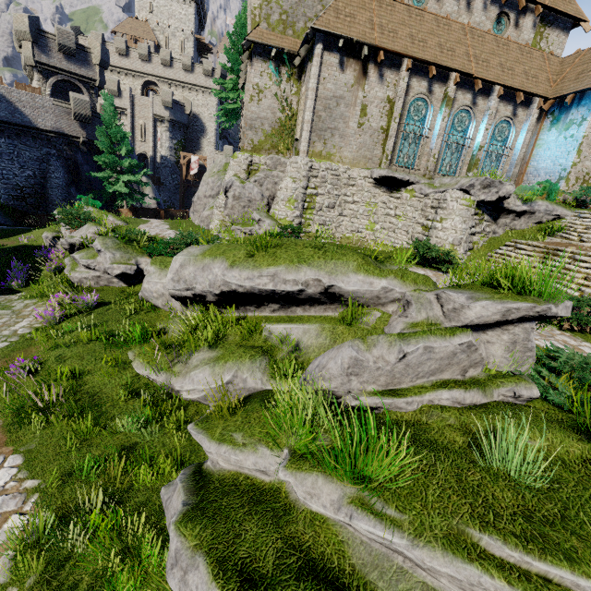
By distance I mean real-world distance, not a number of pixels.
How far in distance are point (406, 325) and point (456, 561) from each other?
4.04 meters

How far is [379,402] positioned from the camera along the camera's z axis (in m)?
4.45

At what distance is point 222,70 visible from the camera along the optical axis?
150 ft

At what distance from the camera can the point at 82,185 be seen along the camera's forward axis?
92.4 feet

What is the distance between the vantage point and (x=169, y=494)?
13.8 ft

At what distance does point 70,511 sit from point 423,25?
24.3m

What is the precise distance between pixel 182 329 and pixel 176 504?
5239mm

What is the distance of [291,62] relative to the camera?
17547 mm

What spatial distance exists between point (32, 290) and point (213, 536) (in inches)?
490

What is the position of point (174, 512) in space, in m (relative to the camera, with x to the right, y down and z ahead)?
(-1.52, 2.73, 3.72)

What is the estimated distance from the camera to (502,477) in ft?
10.2

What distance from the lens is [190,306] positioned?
936cm

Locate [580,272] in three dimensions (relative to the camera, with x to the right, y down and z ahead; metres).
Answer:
(10.95, -0.87, 11.36)

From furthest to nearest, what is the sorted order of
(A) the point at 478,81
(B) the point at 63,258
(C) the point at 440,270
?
(A) the point at 478,81 > (B) the point at 63,258 > (C) the point at 440,270

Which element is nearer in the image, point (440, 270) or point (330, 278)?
point (330, 278)

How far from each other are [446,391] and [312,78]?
55.3ft

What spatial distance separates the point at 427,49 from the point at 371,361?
19.3 m

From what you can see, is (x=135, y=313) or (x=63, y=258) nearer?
(x=135, y=313)

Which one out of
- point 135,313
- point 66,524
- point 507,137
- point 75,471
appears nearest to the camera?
point 66,524

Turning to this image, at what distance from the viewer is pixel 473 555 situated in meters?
2.31

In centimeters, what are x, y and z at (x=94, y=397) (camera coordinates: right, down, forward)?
(-454, 231, 668)

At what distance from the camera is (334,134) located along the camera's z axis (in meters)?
16.6
